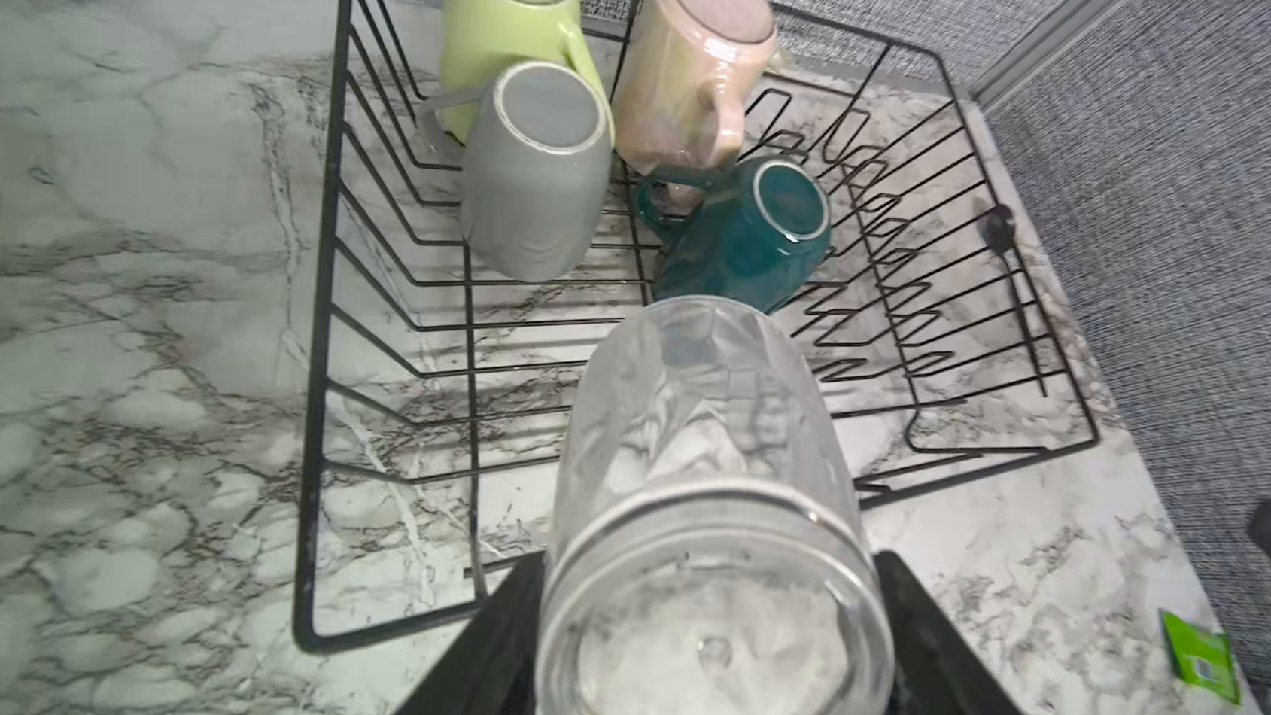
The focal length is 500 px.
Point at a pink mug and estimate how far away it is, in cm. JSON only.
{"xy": [702, 41], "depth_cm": 27.9}
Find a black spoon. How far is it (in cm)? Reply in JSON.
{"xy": [998, 222], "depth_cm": 57.6}
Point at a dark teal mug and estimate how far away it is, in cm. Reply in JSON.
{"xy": [747, 247], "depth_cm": 26.2}
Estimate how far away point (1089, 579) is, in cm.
45.2
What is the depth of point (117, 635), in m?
0.20
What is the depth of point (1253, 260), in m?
0.52
